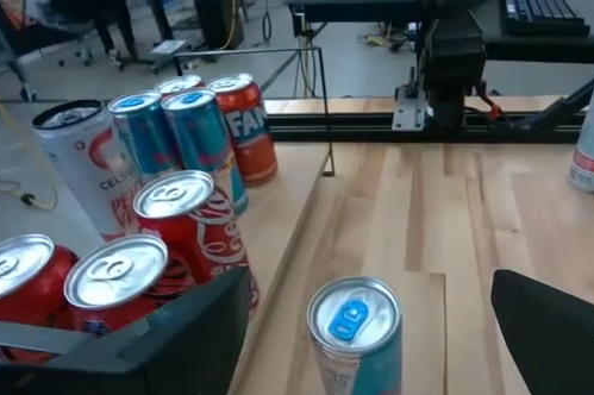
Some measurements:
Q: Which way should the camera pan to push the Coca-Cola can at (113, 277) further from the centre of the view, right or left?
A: right
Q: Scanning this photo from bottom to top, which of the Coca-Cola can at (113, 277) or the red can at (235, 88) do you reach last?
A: the red can
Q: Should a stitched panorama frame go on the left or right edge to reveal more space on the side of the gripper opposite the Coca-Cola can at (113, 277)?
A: right
